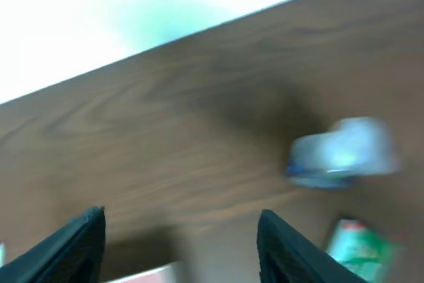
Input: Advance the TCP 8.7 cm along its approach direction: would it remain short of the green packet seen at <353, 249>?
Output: yep
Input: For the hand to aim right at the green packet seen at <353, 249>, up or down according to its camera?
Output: down
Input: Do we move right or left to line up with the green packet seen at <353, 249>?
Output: right
